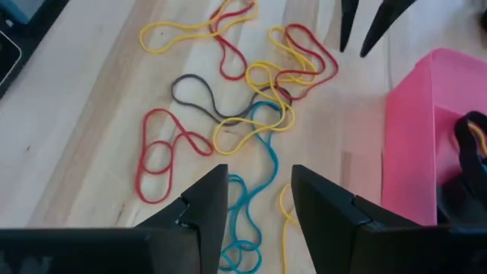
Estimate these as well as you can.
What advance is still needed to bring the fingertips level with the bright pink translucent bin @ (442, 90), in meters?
About 0.173 m
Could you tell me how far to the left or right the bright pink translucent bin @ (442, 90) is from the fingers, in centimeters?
Right: 20.7 cm
